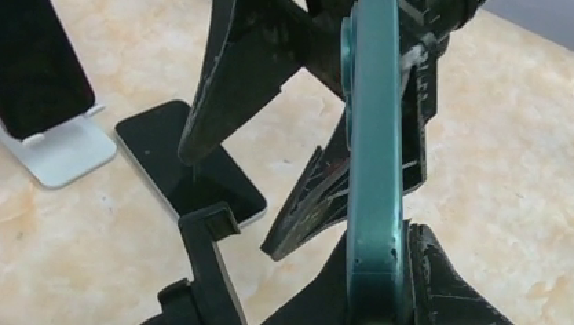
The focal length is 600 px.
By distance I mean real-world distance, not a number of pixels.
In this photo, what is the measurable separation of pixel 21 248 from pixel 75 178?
70 millimetres

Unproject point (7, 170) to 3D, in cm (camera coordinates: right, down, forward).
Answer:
(-22.5, 0.6, 53.0)

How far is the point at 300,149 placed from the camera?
58.1 centimetres

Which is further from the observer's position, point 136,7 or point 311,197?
point 136,7

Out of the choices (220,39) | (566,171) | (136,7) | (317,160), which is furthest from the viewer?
(136,7)

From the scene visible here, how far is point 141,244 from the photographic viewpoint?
50.0 centimetres

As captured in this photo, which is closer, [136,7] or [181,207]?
[181,207]

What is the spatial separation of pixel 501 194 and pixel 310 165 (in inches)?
15.19

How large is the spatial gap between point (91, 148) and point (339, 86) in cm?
31.8

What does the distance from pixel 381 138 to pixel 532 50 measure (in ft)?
2.373

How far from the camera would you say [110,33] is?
647 millimetres

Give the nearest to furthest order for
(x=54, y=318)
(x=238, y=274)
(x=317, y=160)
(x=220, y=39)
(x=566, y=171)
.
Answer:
(x=317, y=160), (x=220, y=39), (x=54, y=318), (x=238, y=274), (x=566, y=171)

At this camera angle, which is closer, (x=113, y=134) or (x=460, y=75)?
(x=113, y=134)

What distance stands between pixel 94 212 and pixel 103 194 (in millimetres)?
18

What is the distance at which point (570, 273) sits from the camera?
20.70 inches

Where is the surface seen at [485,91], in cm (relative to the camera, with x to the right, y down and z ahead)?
(23.2, -8.3, 66.9)

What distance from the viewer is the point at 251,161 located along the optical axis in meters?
0.564

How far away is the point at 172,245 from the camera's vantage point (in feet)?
1.649

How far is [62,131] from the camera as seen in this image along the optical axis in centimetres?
54.9

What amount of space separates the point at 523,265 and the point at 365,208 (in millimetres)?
497

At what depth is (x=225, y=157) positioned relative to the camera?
1.822 ft

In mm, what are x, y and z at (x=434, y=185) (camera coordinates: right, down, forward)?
(145, 22, 572)

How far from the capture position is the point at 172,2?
0.691 m
